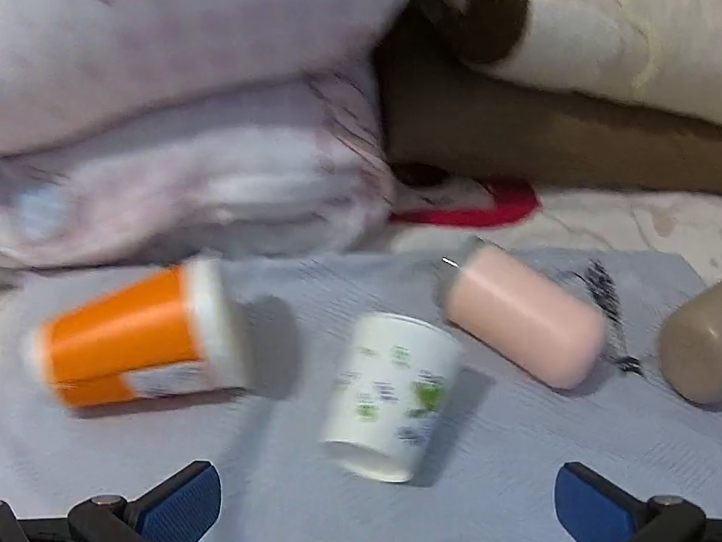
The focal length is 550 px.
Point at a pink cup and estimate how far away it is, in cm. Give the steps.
Position in the image: (522, 321)
Endpoints: (458, 273), (596, 362)
Apparent span = sqrt((596 - 458)^2 + (362 - 273)^2) = 164 px
Physical span: about 11.0 cm
Distance from the camera = focal length * physical span / apparent span = 550 * 11.0 / 164 = 36.9 cm
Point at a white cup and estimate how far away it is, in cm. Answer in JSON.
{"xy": [387, 397], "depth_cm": 29.5}
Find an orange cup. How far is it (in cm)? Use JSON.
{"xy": [136, 346], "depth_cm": 30.1}
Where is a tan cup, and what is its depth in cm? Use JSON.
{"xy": [719, 335], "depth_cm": 32.2}
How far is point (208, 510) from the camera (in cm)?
12.9
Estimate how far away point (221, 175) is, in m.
0.366
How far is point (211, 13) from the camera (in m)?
0.276
